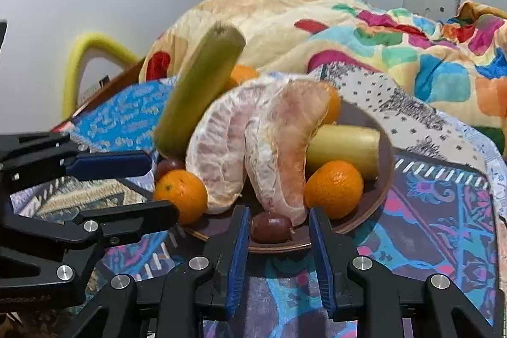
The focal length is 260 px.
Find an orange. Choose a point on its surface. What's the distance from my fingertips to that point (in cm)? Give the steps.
Where the fingertips would meet: at (279, 223), depth: about 12.9 cm
Orange: at (334, 188), depth: about 14.7 cm
Ahead = object depth - fingertip depth = 14.7 - 12.9 = 1.8 cm
Right of the fingertips: about 3.2 cm
Down from the fingertips: about -1.5 cm
Total distance = sqrt(ahead^2 + right^2 + down^2) = sqrt(1.8^2 + 3.2^2 + (-1.5)^2) = 4.0 cm
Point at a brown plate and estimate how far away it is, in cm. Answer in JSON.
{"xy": [211, 224], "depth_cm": 16.0}
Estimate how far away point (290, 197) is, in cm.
15.6
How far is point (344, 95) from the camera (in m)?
0.364
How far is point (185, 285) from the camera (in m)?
0.067
